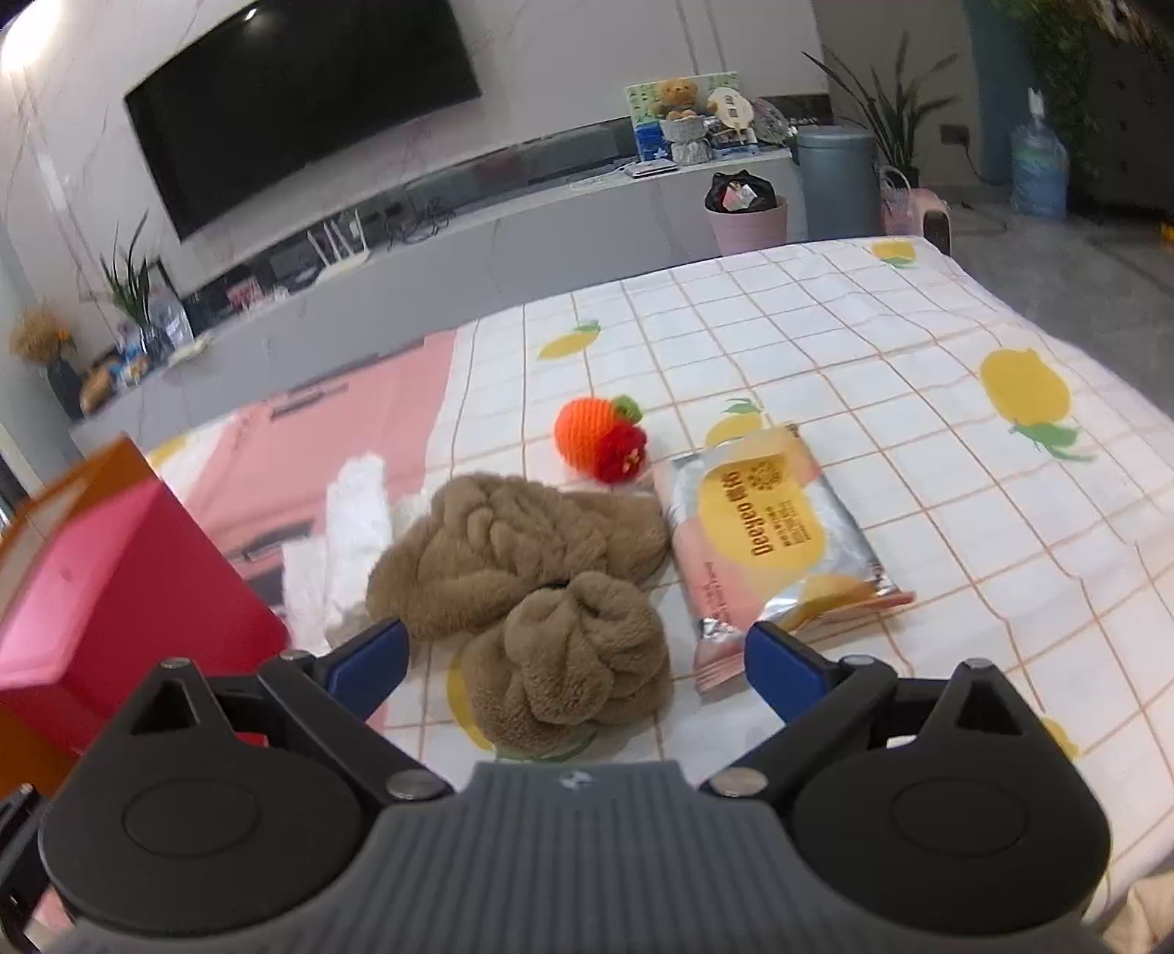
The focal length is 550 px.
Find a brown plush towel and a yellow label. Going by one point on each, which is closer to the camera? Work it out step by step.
Brown plush towel: at (580, 654), depth ≈ 16.8 cm
Yellow label: at (760, 521), depth ≈ 22.0 cm
Comparison: 16.8 < 22.0
Closer to the camera: brown plush towel
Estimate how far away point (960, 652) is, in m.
0.17
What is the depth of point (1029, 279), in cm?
111.9
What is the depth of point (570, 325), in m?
0.46
